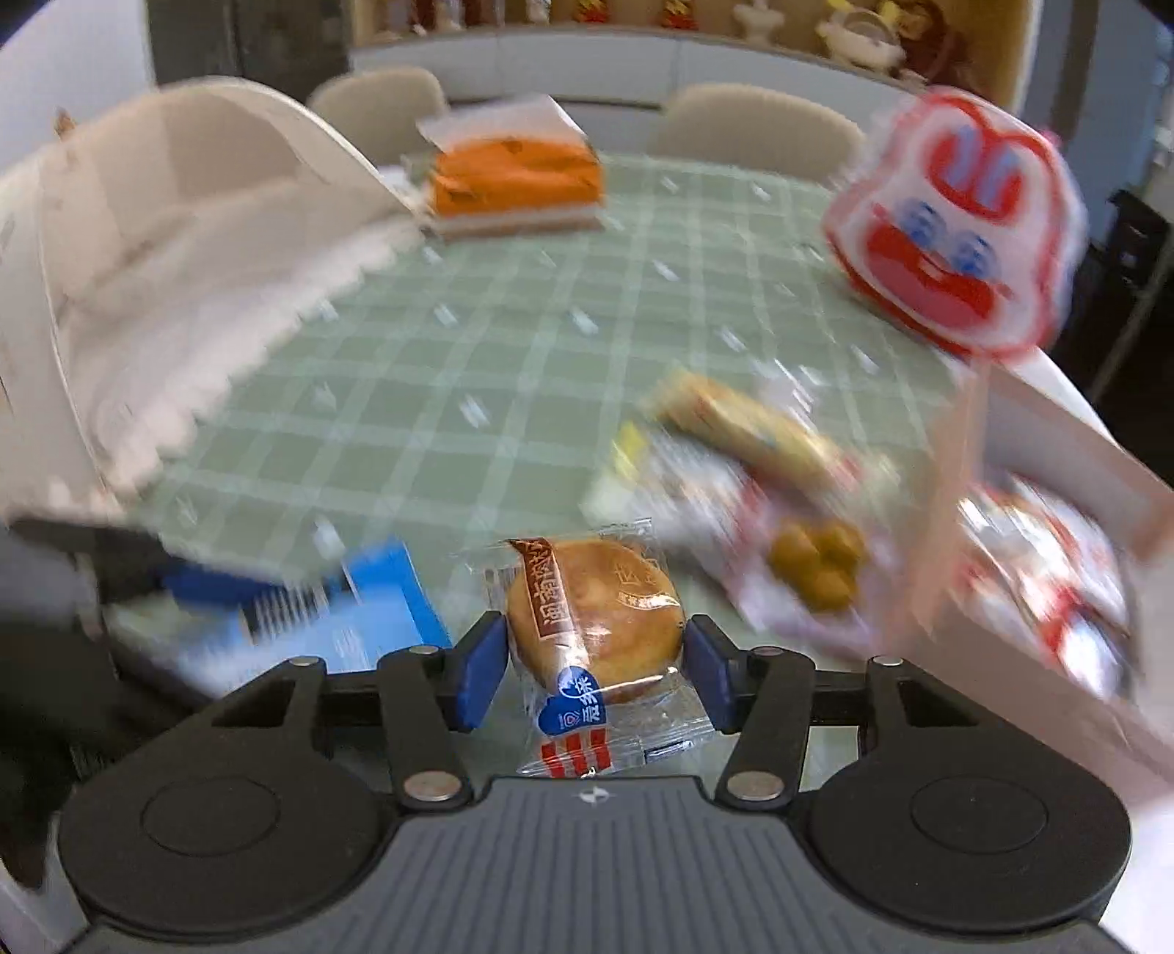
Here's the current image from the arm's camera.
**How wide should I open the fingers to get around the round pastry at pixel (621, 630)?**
about 4.3 centimetres

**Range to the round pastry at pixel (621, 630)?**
about 12.6 centimetres

